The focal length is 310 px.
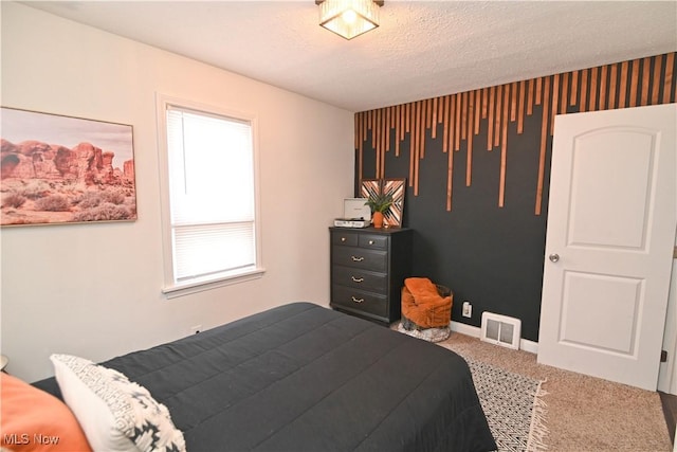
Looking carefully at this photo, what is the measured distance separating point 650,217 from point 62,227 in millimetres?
4000

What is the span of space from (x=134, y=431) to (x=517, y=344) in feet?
10.3

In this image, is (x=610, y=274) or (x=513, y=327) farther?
(x=513, y=327)

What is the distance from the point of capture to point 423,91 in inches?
124

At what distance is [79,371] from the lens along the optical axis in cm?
104

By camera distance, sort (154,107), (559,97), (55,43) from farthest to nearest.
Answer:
(559,97) → (154,107) → (55,43)

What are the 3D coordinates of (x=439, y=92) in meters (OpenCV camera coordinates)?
(1.03, -1.36, 3.19)

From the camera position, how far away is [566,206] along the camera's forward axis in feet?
8.44

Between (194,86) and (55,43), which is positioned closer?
(55,43)

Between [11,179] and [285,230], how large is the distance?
203cm

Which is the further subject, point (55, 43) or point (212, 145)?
point (212, 145)

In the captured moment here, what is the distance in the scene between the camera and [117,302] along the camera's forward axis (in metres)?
2.17

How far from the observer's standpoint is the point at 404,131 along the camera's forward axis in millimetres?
3645

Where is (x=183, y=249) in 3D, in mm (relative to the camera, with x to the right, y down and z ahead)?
(-1270, 191, 2557)

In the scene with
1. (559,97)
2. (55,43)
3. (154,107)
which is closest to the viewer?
(55,43)

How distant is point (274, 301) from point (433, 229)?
190 cm

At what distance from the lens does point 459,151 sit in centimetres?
327

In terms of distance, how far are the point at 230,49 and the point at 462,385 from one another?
259cm

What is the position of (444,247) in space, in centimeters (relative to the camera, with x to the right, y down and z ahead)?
(117, 23, 345)

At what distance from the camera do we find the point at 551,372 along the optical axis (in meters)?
2.59

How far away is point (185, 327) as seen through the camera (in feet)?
8.37

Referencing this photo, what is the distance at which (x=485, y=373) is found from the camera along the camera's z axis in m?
2.54

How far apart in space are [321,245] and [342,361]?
7.30 ft
